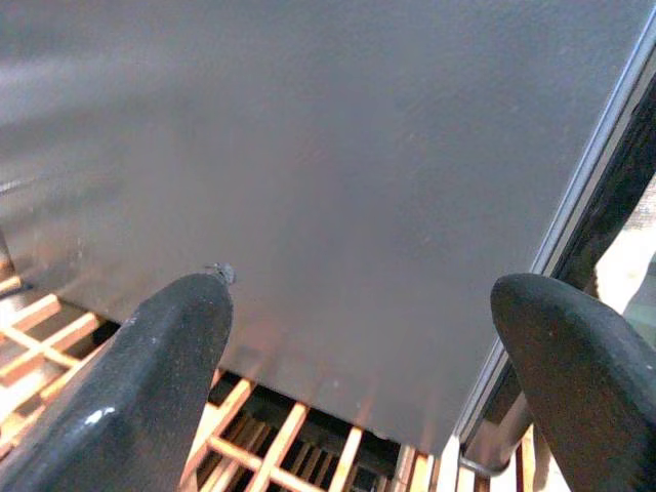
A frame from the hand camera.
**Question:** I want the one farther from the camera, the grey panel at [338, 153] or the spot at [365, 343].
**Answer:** Checking the grey panel at [338, 153] against the spot at [365, 343], the farther from the camera turns out to be the spot at [365, 343].

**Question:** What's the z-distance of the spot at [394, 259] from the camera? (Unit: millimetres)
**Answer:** The estimated depth of the spot at [394, 259] from the camera is 218 millimetres.

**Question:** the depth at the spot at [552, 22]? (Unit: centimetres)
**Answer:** From the lens, the spot at [552, 22] is about 15.1 centimetres away.

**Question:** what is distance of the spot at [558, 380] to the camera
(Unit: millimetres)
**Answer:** The spot at [558, 380] has a depth from the camera of 75 millimetres.

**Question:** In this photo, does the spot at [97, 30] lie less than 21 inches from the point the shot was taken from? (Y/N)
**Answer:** Y

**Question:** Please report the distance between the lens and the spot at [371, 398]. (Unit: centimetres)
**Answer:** The depth of the spot at [371, 398] is 27.5 centimetres.

